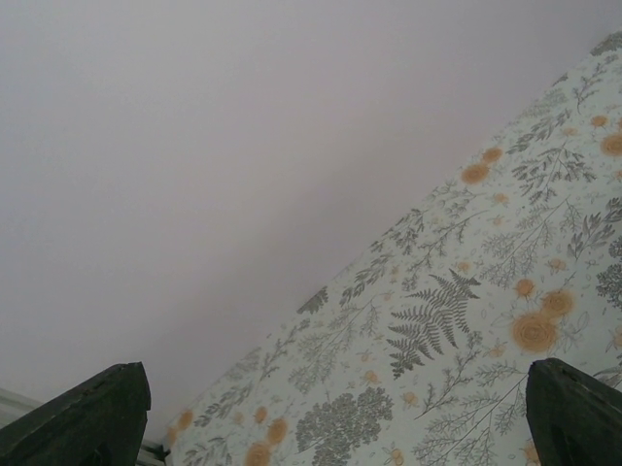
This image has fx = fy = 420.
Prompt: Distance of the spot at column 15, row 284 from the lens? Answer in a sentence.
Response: The depth is 0.460 m.

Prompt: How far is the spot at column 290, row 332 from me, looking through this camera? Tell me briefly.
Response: Roughly 0.626 m from the viewpoint.

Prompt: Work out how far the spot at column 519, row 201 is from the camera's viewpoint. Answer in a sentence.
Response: It's about 0.546 m away.

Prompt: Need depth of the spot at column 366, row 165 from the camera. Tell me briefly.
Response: Roughly 0.574 m.

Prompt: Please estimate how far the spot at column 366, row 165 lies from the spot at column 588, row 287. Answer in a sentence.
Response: I get 0.300 m.

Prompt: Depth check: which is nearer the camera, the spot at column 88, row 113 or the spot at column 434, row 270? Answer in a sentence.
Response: It's the spot at column 88, row 113.

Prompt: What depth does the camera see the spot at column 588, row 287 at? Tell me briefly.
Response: Roughly 0.435 m from the viewpoint.

